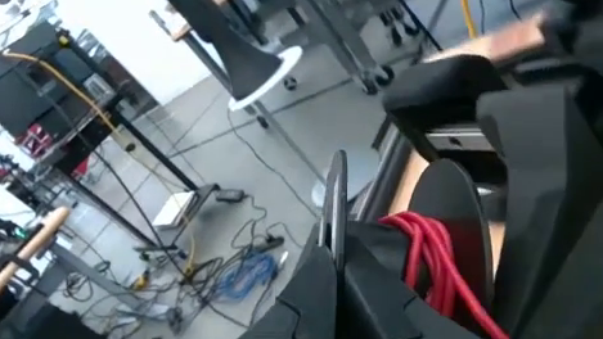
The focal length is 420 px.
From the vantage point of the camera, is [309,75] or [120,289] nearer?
[120,289]

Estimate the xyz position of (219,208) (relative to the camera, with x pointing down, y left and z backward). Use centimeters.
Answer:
(26.7, 55.6, -280.4)

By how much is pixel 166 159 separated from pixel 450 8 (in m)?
2.106

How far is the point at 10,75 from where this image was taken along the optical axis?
6.782 feet

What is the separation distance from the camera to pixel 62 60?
2.201 meters

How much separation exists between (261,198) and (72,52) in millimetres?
1295

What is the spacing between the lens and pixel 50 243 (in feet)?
6.276

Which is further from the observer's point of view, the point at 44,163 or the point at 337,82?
the point at 337,82

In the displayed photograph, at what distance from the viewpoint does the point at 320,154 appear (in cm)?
243.1

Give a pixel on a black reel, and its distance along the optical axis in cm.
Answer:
(449,234), 11.4 cm

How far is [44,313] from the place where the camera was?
1.930m

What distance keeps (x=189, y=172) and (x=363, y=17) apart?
6.713ft

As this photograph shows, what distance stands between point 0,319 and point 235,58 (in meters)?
1.673

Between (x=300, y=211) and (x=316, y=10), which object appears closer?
(x=300, y=211)

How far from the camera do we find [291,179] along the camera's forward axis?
2.450 metres

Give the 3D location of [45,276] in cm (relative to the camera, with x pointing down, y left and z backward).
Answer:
(55.6, 132.6, -210.4)

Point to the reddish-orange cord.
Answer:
[437,271]

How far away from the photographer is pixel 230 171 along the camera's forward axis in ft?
10.455

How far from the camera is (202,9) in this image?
161.7cm
